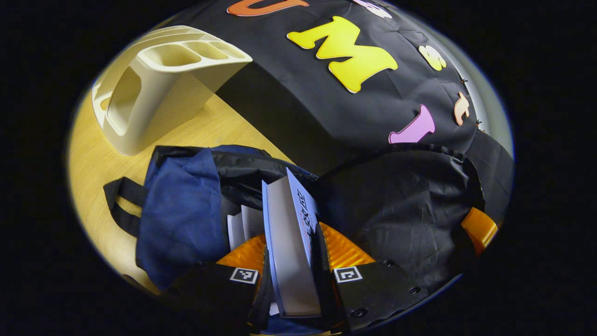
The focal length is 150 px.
How far does the schoolbag at 181,215 lie from the point of view of this shot?
Approx. 10.8 centimetres.
If I'm looking through this camera, how far away is the spot at pixel 299,266?
Approx. 8.6 centimetres.
Quick check: how far is the spot at pixel 387,133 from the spot at pixel 179,129?
Approx. 59.5 centimetres.
Q: distance between the schoolbag at 181,215 and the spot at pixel 380,263?
Approx. 17.7 centimetres.
How far into the scene is the spot at pixel 179,129, counting from the camera?
Approx. 19.5 centimetres.
